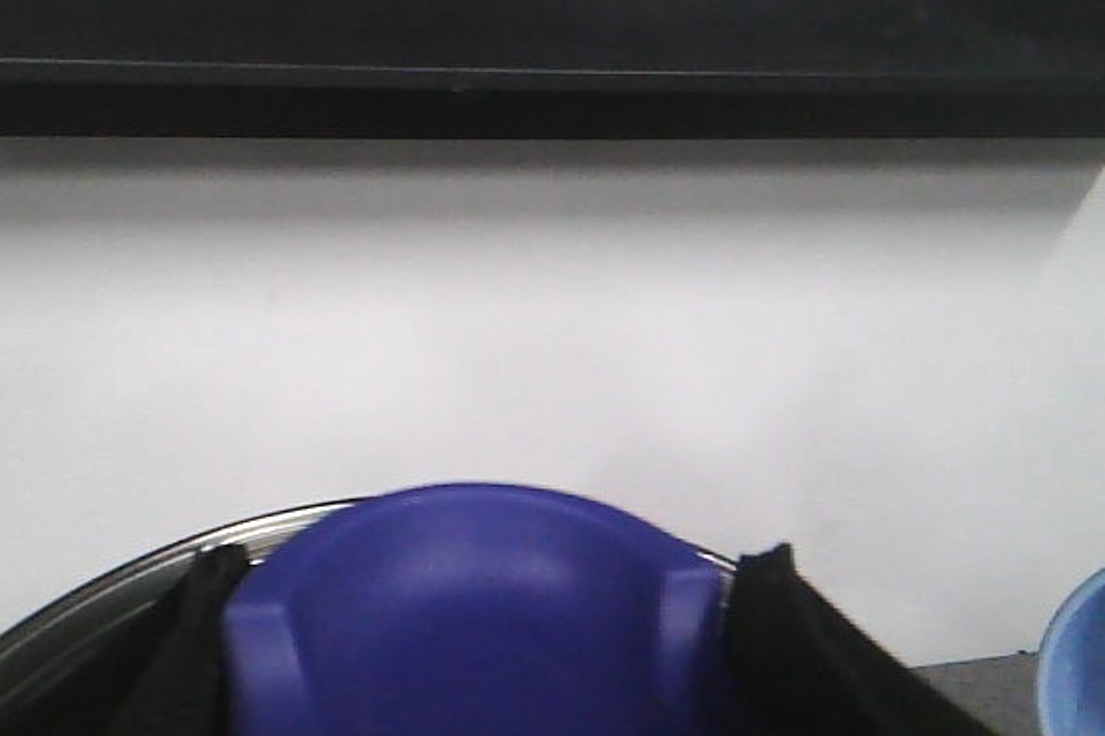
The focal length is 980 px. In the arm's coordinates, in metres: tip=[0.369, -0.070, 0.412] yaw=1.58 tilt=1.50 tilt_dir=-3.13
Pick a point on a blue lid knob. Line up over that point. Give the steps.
Blue lid knob: pixel (477, 701)
Where the gripper would land: (496, 618)
Error right in the picture ≈ -0.002 m
Error up in the picture ≈ -0.011 m
Picture right, in the arm's axes = (cos(yaw), sin(yaw)) = (cos(1.58), sin(1.58)) = (-0.009, 1.000)
Picture up, in the arm's axes = (-sin(yaw), cos(yaw)) = (-1.000, -0.009)
Move = error right · picture right + error up · picture up = -0.002 · (-0.009, 1.000) + (-0.011) · (-1.000, -0.009) = (0.011, -0.002) m
Goal = tip + move = (0.369, -0.070) + (0.011, -0.002) = (0.380, -0.072) m
Distance to move = √(0.011² + (-0.002)²) = 0.011 m
Lined up before moving (within 0.02 m)? 0.011 < 0.02, so yes
